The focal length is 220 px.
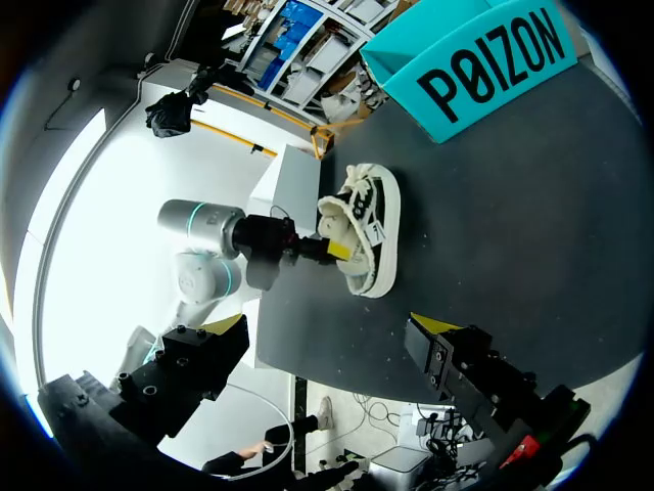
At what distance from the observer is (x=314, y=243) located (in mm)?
340

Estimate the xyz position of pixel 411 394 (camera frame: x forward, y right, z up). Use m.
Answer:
(0.235, 0.118, -0.216)

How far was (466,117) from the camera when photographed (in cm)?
25.4

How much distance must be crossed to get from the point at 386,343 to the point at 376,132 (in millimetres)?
484

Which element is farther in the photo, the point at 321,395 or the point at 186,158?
the point at 186,158

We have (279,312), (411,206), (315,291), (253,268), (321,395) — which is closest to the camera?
(253,268)

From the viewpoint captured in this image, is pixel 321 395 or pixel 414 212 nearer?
pixel 414 212

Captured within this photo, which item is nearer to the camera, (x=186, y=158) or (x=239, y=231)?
(x=239, y=231)

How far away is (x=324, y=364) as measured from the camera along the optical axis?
406 millimetres

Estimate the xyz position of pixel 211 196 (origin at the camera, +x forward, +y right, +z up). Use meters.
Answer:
(1.629, -1.004, 0.392)

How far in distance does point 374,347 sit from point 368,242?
17.3 cm

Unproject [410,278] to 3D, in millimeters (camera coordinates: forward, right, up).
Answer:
(310, 125, -55)

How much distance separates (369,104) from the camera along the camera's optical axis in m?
1.63

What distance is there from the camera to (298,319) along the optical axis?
0.54 metres

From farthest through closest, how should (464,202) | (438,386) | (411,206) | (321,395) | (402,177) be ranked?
(321,395) → (402,177) → (411,206) → (464,202) → (438,386)

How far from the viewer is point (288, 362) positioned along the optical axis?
1.722ft

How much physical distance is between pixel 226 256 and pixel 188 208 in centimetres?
12.2

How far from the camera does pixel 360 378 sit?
32.0 centimetres

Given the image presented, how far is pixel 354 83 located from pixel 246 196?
1.56 metres

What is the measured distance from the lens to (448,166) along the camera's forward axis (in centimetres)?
29.8

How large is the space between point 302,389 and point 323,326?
153.2 cm

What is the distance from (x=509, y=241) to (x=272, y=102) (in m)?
2.52

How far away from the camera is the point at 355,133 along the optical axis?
586 millimetres
